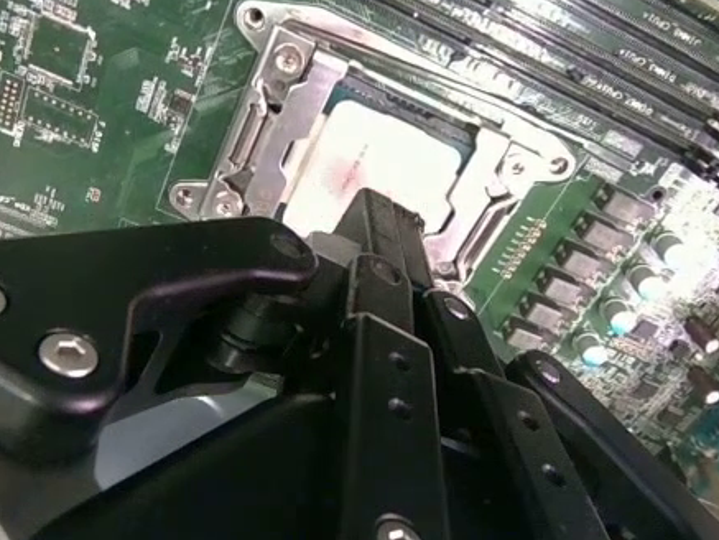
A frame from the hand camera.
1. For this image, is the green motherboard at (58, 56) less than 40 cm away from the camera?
yes
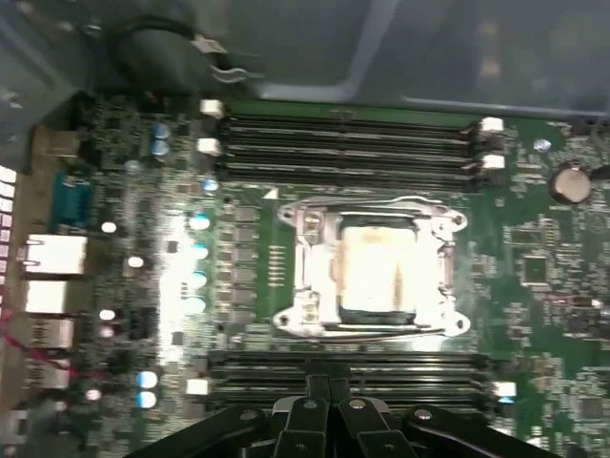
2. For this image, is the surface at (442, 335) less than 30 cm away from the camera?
yes
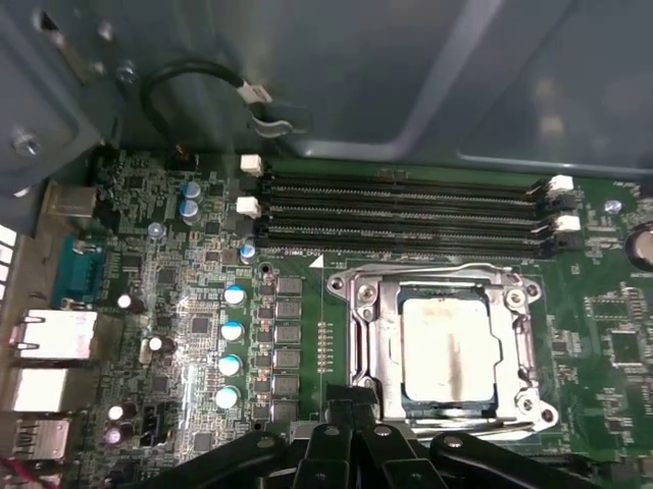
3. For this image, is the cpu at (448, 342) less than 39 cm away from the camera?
yes
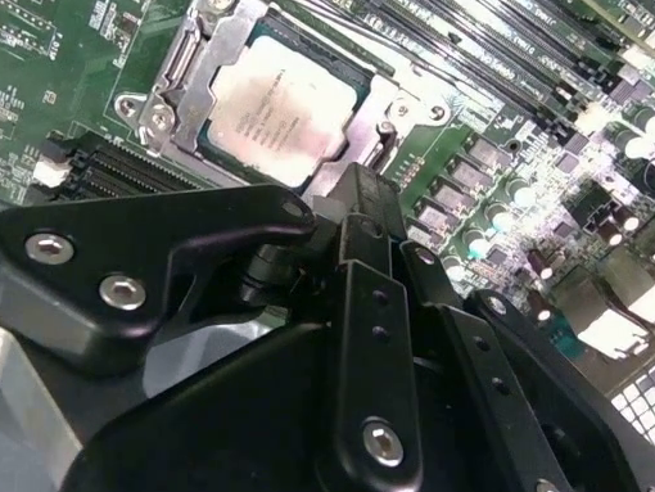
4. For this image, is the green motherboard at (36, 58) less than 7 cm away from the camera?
no
